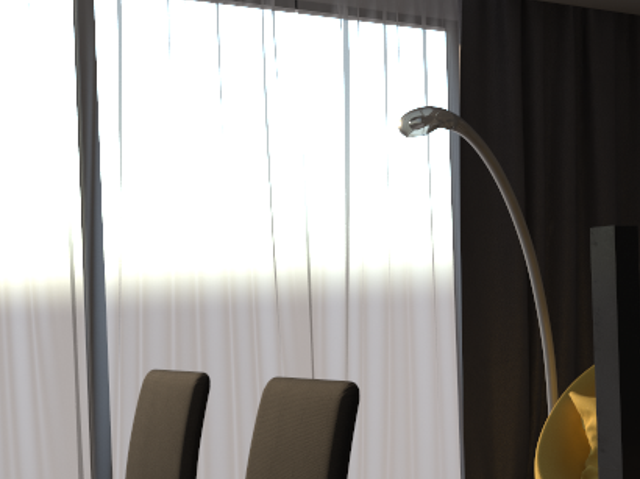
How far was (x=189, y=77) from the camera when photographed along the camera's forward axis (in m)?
6.04

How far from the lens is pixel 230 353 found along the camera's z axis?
5972mm

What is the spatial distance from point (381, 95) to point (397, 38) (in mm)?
309

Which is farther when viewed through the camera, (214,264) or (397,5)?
(397,5)

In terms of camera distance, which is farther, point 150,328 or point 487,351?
point 487,351

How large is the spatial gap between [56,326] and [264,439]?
10.2 feet

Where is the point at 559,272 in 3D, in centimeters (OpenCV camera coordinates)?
(116, 16, 660)

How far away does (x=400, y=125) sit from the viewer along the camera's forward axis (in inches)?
180

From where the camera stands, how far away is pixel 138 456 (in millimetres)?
3238

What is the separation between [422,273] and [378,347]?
431 millimetres

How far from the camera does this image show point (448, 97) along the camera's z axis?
266 inches

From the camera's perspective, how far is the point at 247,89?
617 cm

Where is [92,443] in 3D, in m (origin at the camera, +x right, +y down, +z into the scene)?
(-0.91, 0.83, 5.69)

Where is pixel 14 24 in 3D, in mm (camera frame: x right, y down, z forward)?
(-1163, -827, 5578)

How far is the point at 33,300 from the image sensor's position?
221 inches

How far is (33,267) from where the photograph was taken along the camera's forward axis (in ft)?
18.4

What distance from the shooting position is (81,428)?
18.5ft

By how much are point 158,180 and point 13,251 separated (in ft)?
2.23

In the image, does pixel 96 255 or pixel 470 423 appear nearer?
pixel 96 255

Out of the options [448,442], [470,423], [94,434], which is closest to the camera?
[94,434]

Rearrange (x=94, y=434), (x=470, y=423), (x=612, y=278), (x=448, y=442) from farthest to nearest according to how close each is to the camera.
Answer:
(x=448, y=442) > (x=470, y=423) > (x=94, y=434) > (x=612, y=278)

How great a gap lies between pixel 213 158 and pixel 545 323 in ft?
5.21

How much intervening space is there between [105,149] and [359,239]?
4.15 ft
